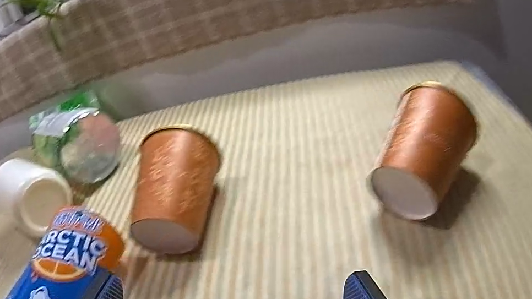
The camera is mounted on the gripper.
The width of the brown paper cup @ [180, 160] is 2.3 inches.
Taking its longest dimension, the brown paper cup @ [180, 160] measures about 4.0 inches.
